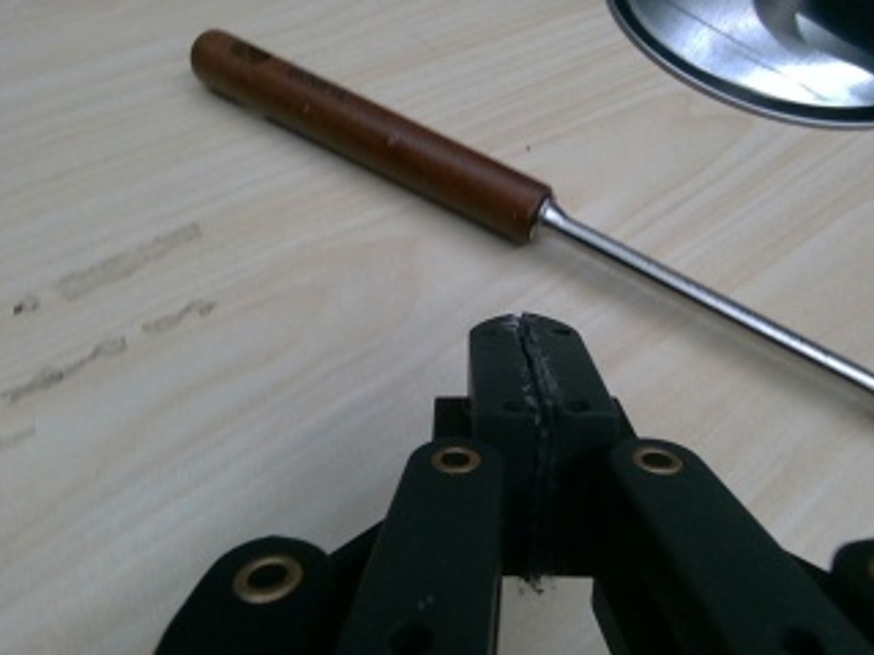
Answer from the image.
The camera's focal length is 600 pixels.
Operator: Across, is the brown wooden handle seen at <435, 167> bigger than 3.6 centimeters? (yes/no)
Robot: no
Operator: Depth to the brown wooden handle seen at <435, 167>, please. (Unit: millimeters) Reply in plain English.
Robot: The z-distance from the camera to the brown wooden handle seen at <435, 167> is 170 millimeters.
